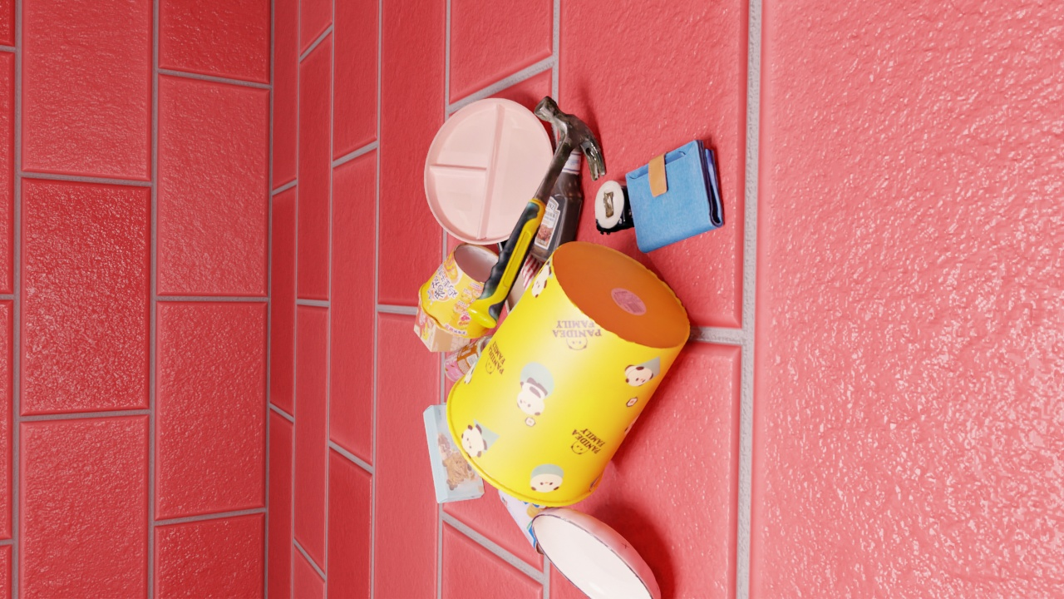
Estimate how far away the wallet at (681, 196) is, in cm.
90.5
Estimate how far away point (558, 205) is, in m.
1.085
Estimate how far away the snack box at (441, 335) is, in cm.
141.4
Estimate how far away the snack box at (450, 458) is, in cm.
138.1
